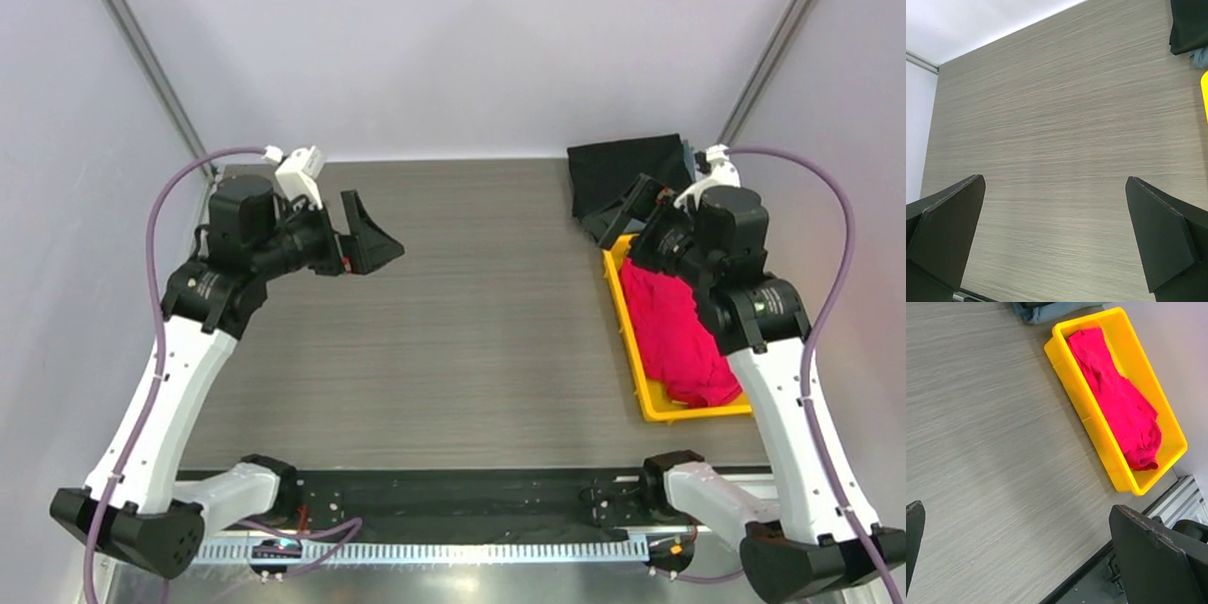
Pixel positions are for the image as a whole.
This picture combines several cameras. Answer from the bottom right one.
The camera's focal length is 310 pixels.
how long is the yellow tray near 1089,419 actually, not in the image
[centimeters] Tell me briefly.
About 37.3 cm.
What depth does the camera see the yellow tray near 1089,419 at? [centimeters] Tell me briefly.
The camera is 62.3 cm from the yellow tray near 1089,419.
